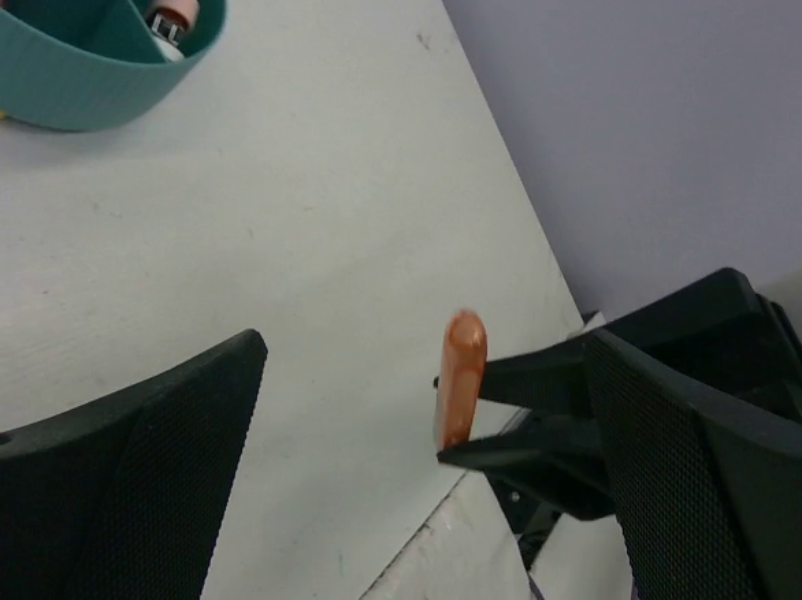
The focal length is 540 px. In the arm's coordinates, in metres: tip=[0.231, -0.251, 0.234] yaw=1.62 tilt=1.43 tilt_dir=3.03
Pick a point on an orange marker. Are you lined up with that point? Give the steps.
Orange marker: pixel (463, 354)
Spot straight below the gripper: (105, 462)
Error right in the picture ≈ 0.014 m
Error up in the picture ≈ 0.004 m
Picture right, in the arm's axes = (cos(yaw), sin(yaw)) = (cos(1.62), sin(1.62)) = (-0.049, 0.999)
Picture up, in the arm's axes = (-sin(yaw), cos(yaw)) = (-0.999, -0.049)
Move = error right · picture right + error up · picture up = 0.014 · (-0.049, 0.999) + 0.004 · (-0.999, -0.049) = (-0.005, 0.014) m
Target = tip + move = (0.231, -0.251) + (-0.005, 0.014) = (0.226, -0.237) m
Distance to move = √((-0.005)² + 0.014²) = 0.015 m
Lined up (within 0.02 m)? 0.015 < 0.02, so yes
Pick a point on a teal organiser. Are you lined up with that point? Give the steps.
Teal organiser: pixel (84, 67)
Spot straight below the gripper: (105, 462)
Error right in the picture ≈ -0.085 m
Error up in the picture ≈ 0.155 m
Picture right, in the arm's axes = (cos(yaw), sin(yaw)) = (cos(1.62), sin(1.62)) = (-0.049, 0.999)
Picture up, in the arm's axes = (-sin(yaw), cos(yaw)) = (-0.999, -0.049)
Move = error right · picture right + error up · picture up = -0.085 · (-0.049, 0.999) + 0.155 · (-0.999, -0.049) = (-0.151, -0.093) m
Target = tip + move = (0.231, -0.251) + (-0.151, -0.093) = (0.080, -0.344) m
Distance to move = √((-0.151)² + (-0.093)²) = 0.177 m
Lined up (within 0.02 m)? 0.177 ≥ 0.02, so no
